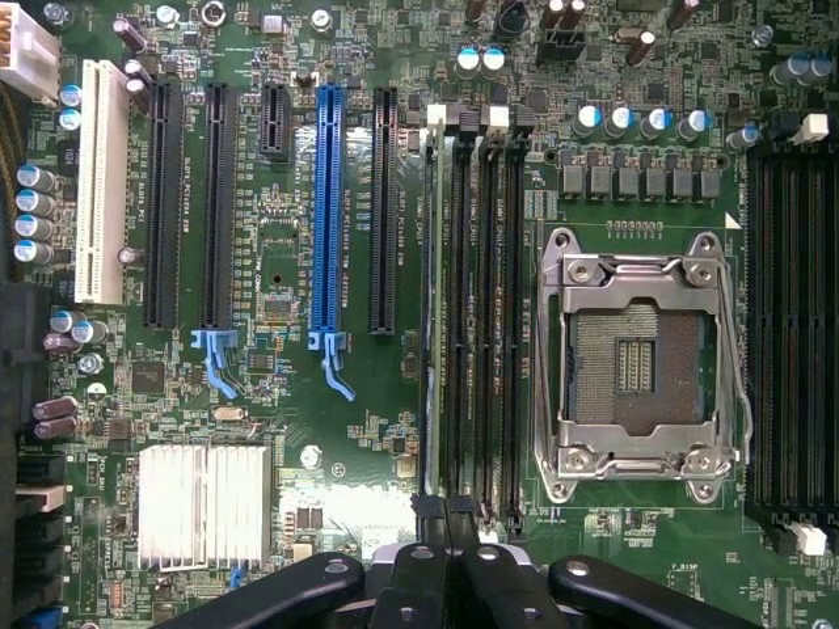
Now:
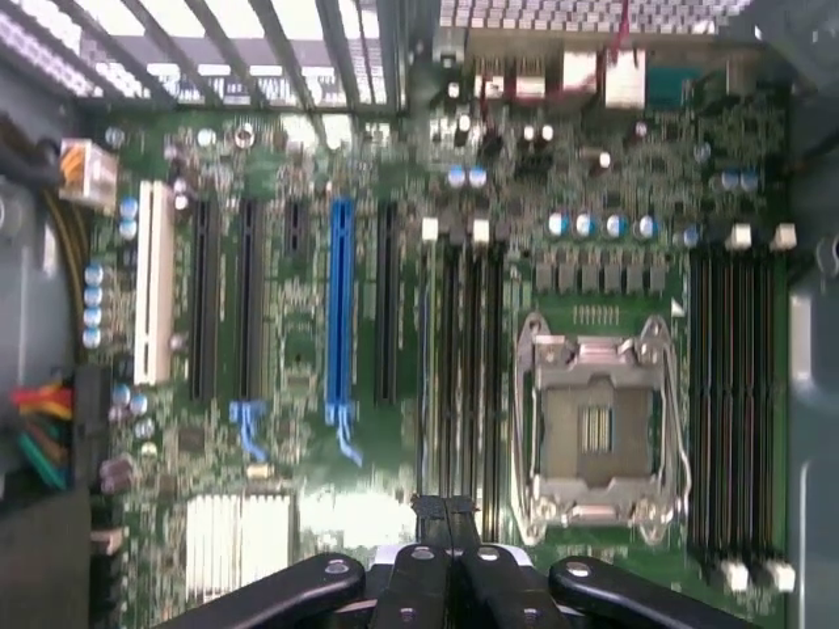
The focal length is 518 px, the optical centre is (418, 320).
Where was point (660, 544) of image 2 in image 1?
[712, 504]
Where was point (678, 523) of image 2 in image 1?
[735, 478]
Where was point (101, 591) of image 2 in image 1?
[33, 560]
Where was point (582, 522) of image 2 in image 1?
[620, 476]
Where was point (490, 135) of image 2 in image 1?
[510, 4]
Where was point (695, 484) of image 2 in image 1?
[757, 431]
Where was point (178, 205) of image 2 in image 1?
[131, 88]
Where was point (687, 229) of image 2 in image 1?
[744, 127]
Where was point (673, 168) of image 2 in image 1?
[726, 54]
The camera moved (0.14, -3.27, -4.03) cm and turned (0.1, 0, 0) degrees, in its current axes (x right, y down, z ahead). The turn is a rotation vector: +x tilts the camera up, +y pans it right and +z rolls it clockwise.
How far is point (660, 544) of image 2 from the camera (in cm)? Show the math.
In image 1: (712, 504)
Lens distortion: small
Without the rotation = (712, 504) rotated by (-0.1, 0, 0) degrees = (712, 505)
Parallax in x = 712 - 660 = 52 px
Pixels from centre = 712 - 418 = 294 px
Depth = (focal length * move right - pixels from centre * move ahead) / parallax = (518 * 0.14 - 294 * (-4.03)) / 52 = (72.52 - (-1184.82)) / 52 = 1257.34 / 52 = 24.2 cm
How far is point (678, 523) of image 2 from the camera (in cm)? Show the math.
In image 1: (735, 478)
Lens distortion: small
Without the rotation = (735, 478) rotated by (-0.1, 0, 0) degrees = (735, 479)
Parallax in x = 735 - 678 = 57 px
Pixels from centre = 735 - 418 = 317 px
Depth = (focal length * move right - pixels from centre * move ahead) / parallax = (518 * 0.14 - 317 * (-4.03)) / 57 = (72.52 - (-1277.51)) / 57 = 1350.03 / 57 = 23.7 cm
